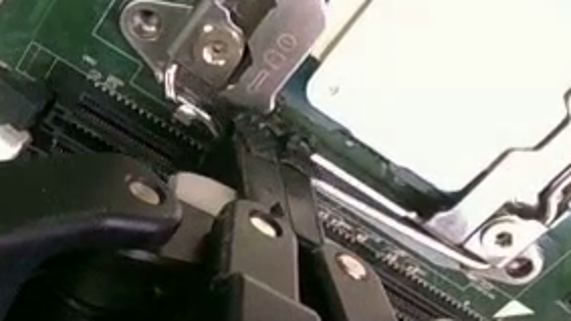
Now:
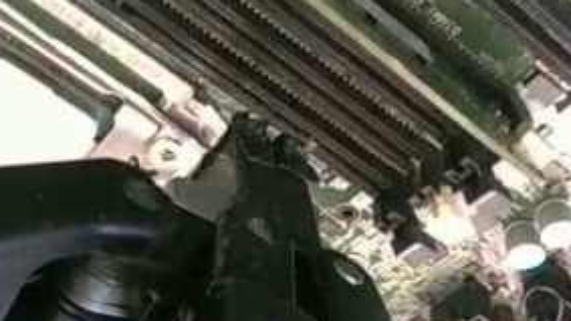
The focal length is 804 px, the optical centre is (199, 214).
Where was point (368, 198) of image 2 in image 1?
out of view
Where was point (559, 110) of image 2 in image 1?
out of view
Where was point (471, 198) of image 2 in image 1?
out of view
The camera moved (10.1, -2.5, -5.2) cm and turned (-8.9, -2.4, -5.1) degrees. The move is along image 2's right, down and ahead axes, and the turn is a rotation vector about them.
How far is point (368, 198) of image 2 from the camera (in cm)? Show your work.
Same point in image 1: out of view, so can't triangulate
Depth by eye ≈ 18.6 cm
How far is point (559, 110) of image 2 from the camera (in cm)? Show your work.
Same point in image 1: out of view, so can't triangulate
Depth by eye ≈ 16.1 cm
